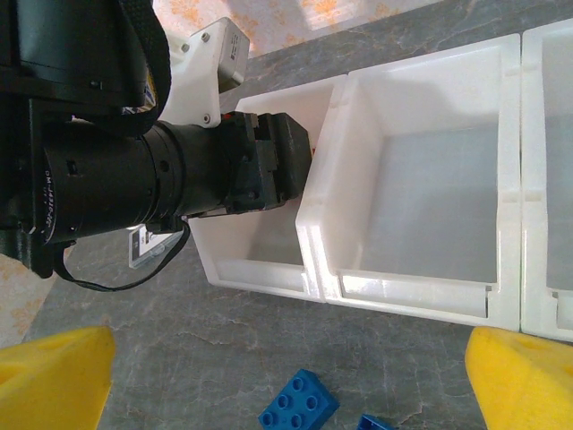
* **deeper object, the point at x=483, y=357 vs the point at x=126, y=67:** The point at x=126, y=67
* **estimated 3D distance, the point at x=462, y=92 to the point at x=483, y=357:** 23.6 cm
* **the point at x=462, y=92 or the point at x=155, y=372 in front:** The point at x=462, y=92
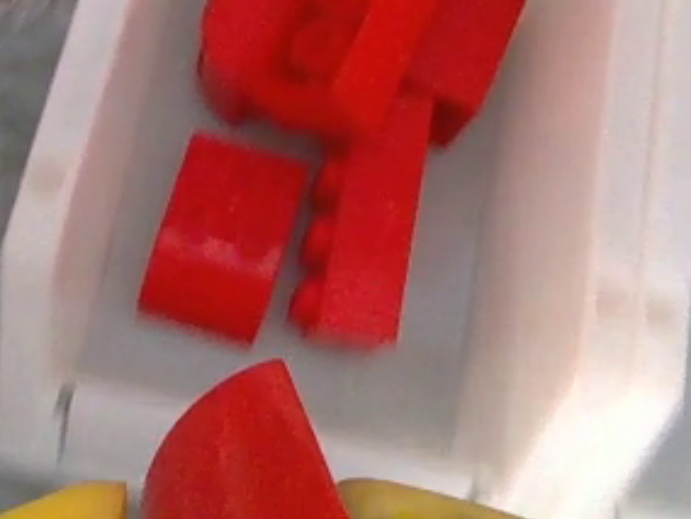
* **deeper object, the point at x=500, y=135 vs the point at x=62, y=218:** The point at x=500, y=135
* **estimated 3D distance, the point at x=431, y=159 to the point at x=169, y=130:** 7.4 cm
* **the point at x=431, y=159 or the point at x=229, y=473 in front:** The point at x=229, y=473
